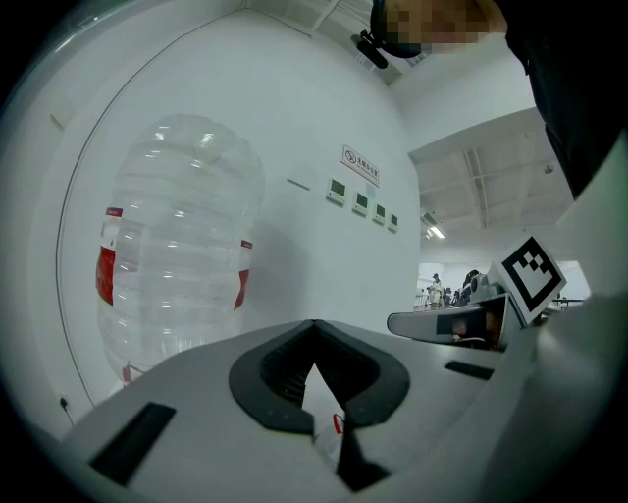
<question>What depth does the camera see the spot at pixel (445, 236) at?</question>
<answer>425.1 cm</answer>
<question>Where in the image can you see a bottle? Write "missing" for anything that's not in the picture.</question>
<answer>(178, 254)</answer>
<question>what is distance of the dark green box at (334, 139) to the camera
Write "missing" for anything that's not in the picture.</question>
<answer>missing</answer>
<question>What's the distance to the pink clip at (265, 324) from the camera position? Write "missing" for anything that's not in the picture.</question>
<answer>missing</answer>
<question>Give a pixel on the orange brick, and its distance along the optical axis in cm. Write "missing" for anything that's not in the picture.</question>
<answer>missing</answer>
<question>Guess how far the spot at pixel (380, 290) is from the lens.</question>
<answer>64.0 cm</answer>
